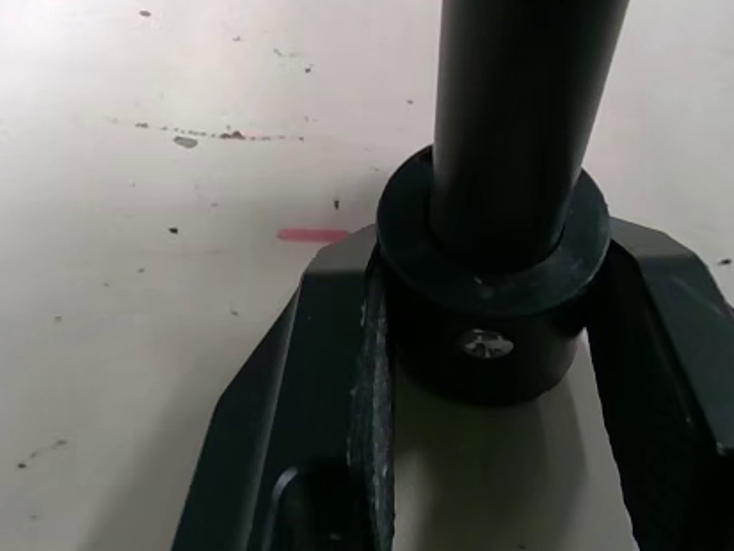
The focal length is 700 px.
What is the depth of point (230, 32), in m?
0.143
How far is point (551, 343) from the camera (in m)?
0.083
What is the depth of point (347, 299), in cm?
7.1
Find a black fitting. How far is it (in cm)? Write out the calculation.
Position in the image: (478, 336)
Edge pixels: (387, 267), (579, 295)
Size in pixels = √((579 − 387)² + (295 − 267)²) = 194 px
Actual size ≈ 2.1 cm
Distance from the camera = focal length × actual size / size in pixels = 700 × 2.1 / 194 = 7.6 cm
